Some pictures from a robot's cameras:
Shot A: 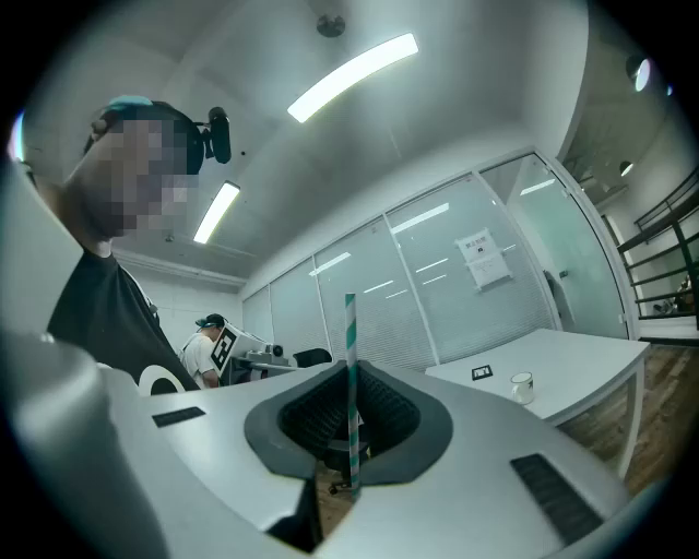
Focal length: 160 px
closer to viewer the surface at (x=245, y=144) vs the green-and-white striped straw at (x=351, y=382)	the green-and-white striped straw at (x=351, y=382)
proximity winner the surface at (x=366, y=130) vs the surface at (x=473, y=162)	the surface at (x=473, y=162)
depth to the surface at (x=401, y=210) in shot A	1.7 m
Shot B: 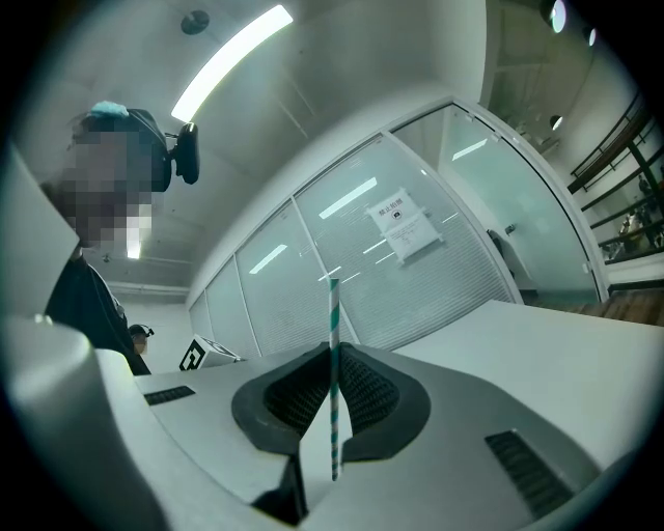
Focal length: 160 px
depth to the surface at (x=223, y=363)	0.2 m
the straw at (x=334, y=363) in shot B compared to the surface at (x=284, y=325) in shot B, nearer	the straw at (x=334, y=363) in shot B
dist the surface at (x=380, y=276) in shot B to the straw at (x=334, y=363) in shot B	1.0 m
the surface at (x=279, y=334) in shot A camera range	2.3 m
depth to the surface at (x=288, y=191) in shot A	2.4 m
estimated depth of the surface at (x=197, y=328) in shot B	2.2 m
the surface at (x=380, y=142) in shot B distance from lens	1.2 m
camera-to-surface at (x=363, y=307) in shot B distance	1.1 m
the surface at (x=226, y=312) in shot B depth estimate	1.8 m
